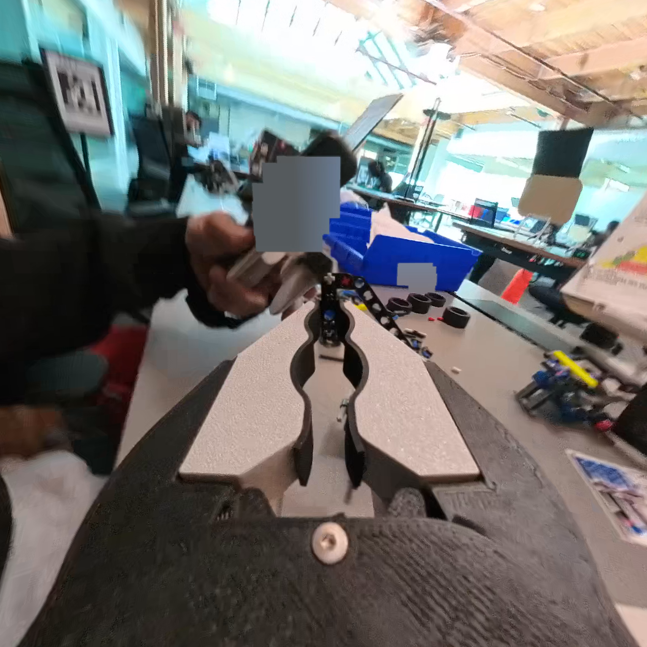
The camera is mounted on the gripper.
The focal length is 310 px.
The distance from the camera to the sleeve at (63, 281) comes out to 0.245 meters.
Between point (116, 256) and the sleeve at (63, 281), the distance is 0.042 meters.
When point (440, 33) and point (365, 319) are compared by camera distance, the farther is point (440, 33).
